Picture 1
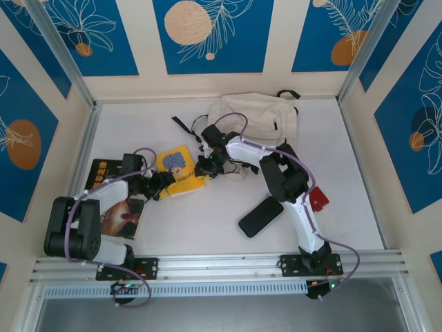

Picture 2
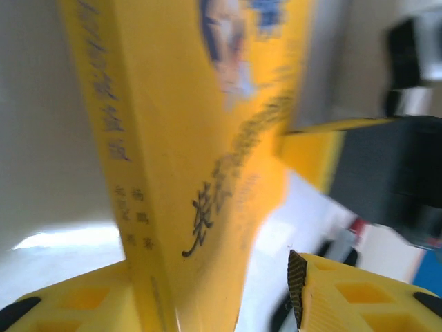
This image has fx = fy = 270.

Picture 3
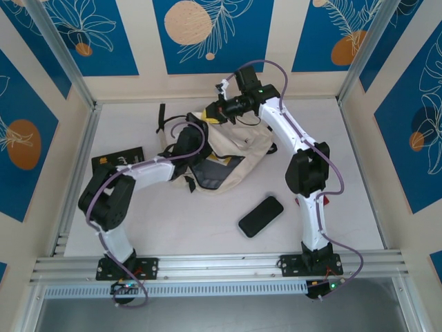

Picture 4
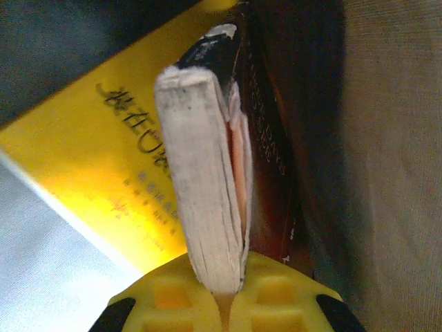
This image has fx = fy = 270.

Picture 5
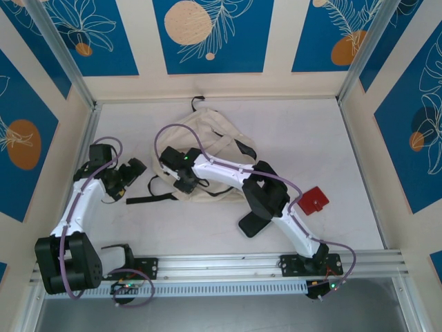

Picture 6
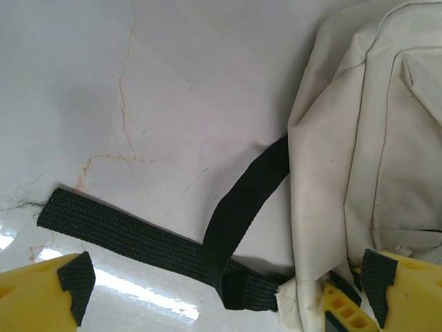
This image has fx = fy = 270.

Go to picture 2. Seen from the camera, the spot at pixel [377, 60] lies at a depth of 21.5 cm.
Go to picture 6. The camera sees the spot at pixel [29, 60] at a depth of 13.5 cm.
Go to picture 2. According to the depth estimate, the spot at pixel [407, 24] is 16.4 cm from the camera.
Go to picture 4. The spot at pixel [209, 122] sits 5.3 cm from the camera.
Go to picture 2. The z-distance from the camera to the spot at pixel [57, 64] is 8.2 cm.
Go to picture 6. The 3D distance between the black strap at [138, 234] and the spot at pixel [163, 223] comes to 1.8 cm.
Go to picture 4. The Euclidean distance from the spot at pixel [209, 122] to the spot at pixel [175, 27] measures 15.1 cm.
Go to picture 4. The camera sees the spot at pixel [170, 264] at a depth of 8.0 cm.
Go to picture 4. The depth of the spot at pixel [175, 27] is 17.7 cm.
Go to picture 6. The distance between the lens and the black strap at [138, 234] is 17.6 cm.
